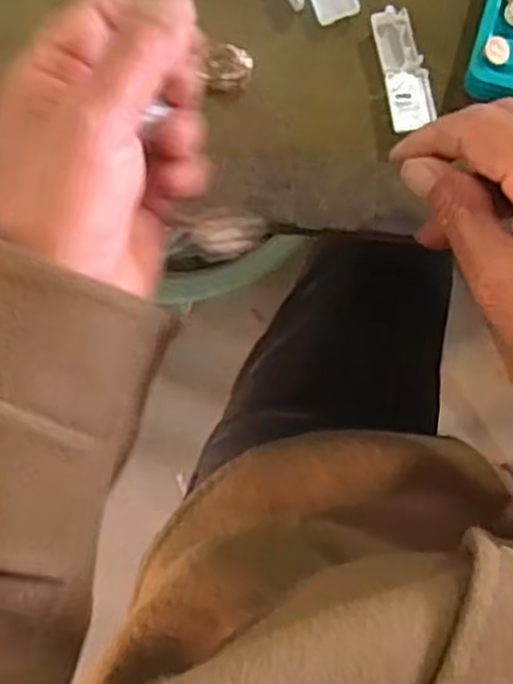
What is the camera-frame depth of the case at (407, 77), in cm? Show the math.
Edges: (389, 5), (416, 130)
Real size across the view: about 5.7 cm
Size in pixels = sqrt((416 - 389)^2 + (130 - 5)^2) = 128 px
Focal length: about 790 px
Distance from the camera = focal length * real size / size in pixels = 790 * 5.7 / 128 = 35.2 cm
